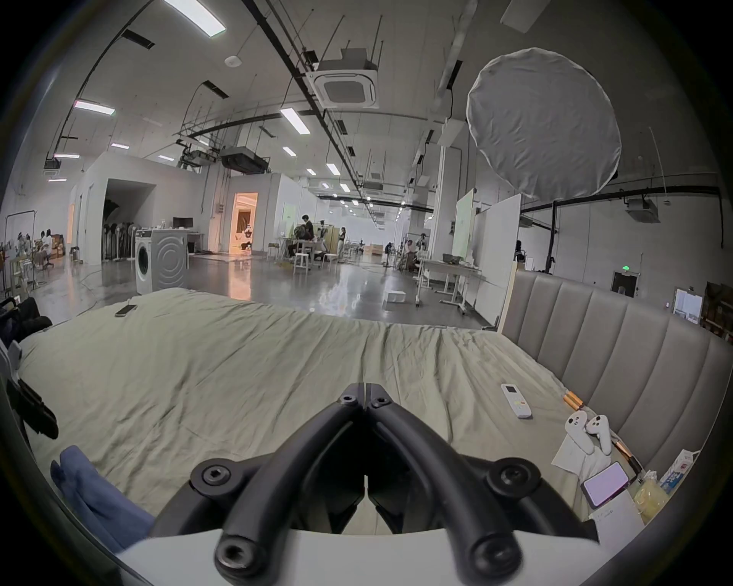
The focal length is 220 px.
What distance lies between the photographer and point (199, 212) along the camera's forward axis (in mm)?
5596

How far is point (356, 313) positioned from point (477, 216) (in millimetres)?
2990

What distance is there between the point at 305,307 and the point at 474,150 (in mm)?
6311

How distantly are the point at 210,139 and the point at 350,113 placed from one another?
453.9 centimetres

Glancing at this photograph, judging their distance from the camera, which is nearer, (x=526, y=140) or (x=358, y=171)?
(x=526, y=140)

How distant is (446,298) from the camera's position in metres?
4.129

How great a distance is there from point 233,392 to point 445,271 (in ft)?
10.871

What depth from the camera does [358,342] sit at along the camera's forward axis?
2.476 ft

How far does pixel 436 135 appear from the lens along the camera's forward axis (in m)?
5.216

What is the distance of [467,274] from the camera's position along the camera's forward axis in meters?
3.207

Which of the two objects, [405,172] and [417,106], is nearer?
[417,106]

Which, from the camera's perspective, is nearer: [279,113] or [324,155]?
[279,113]

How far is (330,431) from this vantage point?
6.8 centimetres

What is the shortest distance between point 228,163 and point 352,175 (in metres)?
4.380

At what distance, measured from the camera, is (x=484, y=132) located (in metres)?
0.829

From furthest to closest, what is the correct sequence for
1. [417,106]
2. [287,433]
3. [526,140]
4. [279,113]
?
[417,106] → [279,113] → [526,140] → [287,433]

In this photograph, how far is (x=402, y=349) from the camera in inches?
29.22

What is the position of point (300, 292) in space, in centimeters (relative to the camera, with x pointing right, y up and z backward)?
(-103.8, 1.3, -330.3)

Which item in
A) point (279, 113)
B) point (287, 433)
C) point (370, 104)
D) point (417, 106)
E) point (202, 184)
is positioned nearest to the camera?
point (287, 433)

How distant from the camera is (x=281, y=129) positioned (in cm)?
530.1

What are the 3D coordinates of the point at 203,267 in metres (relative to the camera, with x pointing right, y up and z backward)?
(-3.904, 0.624, -4.220)

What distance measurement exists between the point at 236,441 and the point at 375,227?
24.091 ft

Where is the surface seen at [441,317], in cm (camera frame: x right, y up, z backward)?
(103.9, -33.2, -287.6)
